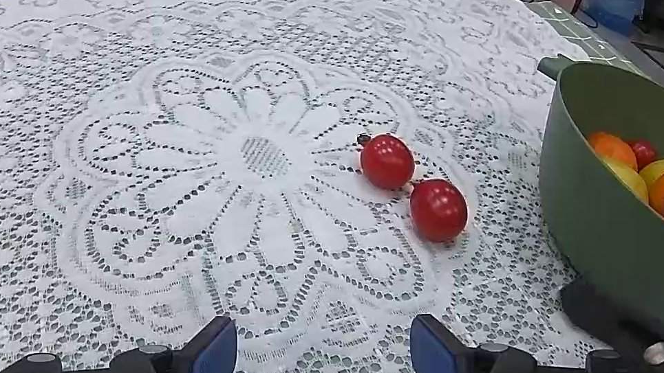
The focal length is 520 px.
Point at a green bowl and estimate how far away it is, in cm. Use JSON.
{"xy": [608, 233], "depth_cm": 22.7}
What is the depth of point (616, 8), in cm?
202.4
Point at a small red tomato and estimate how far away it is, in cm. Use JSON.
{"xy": [440, 212], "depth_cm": 26.4}
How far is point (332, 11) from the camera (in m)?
0.476
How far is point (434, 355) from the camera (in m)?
0.121
